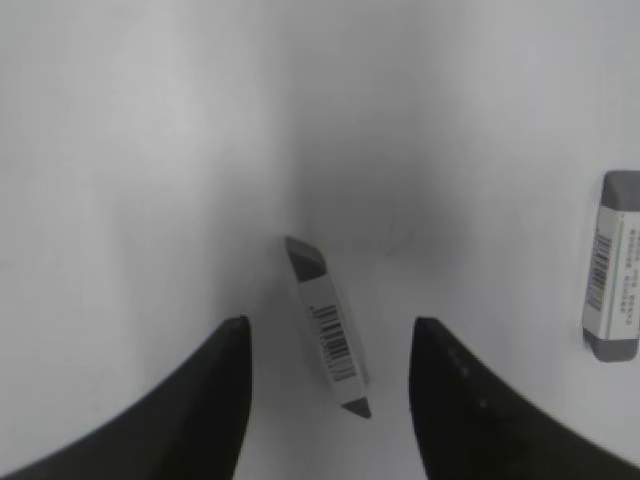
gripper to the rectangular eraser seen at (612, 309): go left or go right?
Right
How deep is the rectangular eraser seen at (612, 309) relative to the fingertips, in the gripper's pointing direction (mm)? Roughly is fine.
Around 49 mm
